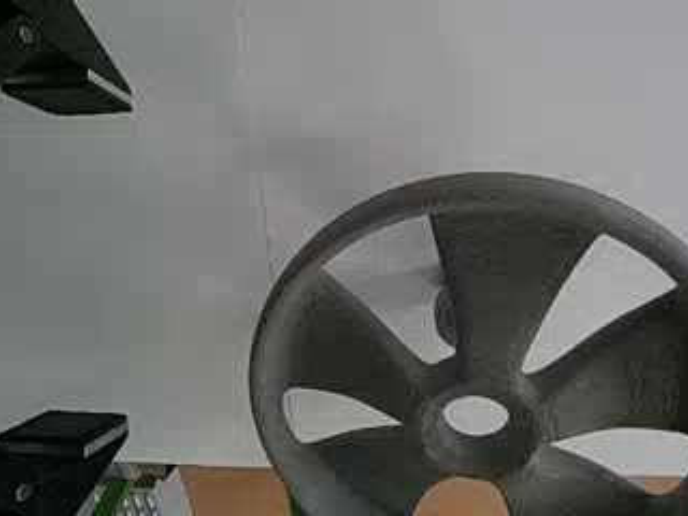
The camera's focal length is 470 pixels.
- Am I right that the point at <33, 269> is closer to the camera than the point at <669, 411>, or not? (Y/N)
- N
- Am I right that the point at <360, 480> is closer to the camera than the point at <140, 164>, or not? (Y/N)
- Y
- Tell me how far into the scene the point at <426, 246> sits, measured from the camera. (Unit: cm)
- 46.0 cm
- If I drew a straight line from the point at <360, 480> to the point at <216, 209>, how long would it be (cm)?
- 27.9 cm
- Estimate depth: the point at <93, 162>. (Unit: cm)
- 44.3 cm
